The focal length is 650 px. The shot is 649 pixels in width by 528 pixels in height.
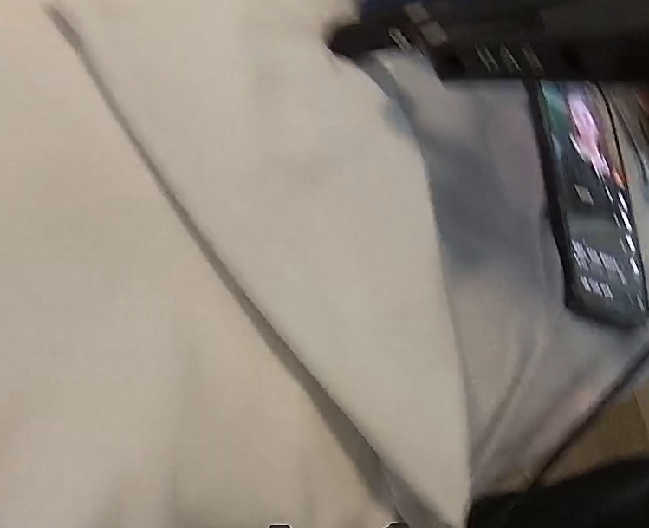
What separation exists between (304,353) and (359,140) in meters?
0.085

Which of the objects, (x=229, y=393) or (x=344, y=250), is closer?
(x=229, y=393)

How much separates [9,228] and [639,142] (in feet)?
1.125

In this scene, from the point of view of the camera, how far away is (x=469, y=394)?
213 millimetres

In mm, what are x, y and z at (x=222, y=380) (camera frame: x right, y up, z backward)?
(-27, -30, -169)

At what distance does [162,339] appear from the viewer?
0.165 meters

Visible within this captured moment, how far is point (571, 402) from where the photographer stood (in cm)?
24.3

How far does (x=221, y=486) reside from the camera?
15.7 cm

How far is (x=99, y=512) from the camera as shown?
0.455 feet

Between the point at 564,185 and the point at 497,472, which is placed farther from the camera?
the point at 564,185

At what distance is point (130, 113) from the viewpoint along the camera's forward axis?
18.7 centimetres

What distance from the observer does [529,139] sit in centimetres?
28.8

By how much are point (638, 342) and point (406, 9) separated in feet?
0.607

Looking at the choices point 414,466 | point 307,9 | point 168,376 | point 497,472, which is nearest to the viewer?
point 168,376

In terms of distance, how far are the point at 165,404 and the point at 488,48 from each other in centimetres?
14.8

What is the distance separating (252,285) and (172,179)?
0.128ft

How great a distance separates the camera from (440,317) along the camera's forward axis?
0.214m

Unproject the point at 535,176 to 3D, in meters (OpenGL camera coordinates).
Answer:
(0.093, 0.042, -0.279)

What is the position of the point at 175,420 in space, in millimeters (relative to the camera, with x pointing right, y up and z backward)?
(-38, -39, -158)

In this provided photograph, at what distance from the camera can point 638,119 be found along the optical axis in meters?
0.367

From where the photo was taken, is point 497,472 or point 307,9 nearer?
point 497,472

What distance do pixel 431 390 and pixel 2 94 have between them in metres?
0.159

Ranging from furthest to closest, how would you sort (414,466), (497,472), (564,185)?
1. (564,185)
2. (497,472)
3. (414,466)
